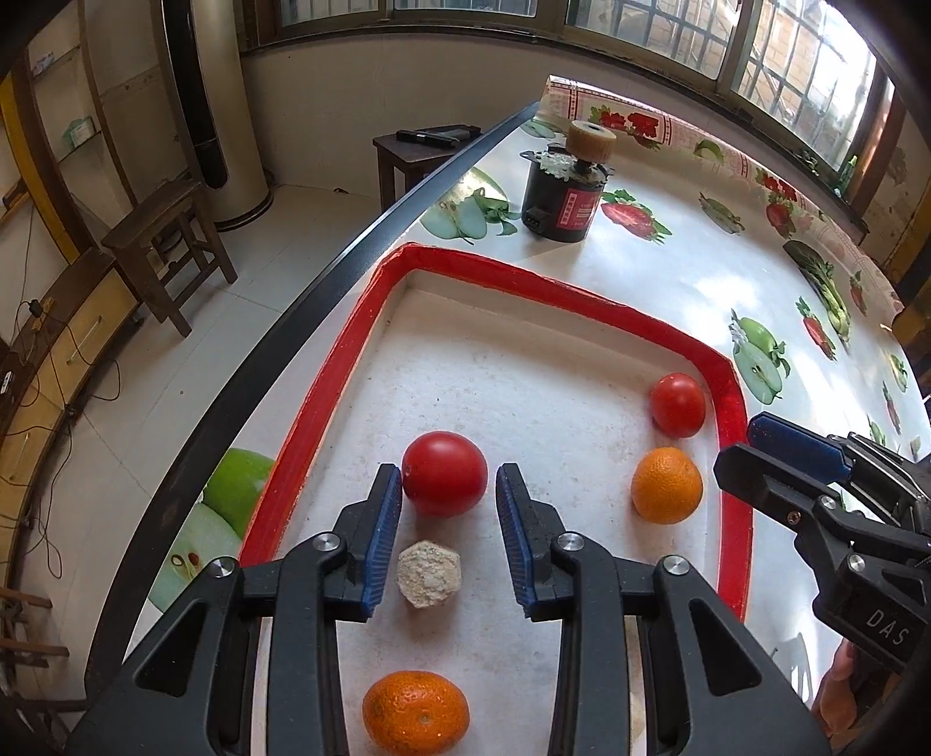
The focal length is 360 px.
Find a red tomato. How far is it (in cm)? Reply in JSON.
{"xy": [446, 474], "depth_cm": 11.7}
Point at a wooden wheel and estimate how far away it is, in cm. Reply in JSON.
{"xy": [590, 143], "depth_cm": 18.6}
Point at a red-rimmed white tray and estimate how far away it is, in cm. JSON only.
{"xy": [349, 349], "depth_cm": 14.8}
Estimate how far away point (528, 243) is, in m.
0.247
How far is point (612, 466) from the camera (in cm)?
15.5
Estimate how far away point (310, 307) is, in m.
0.195
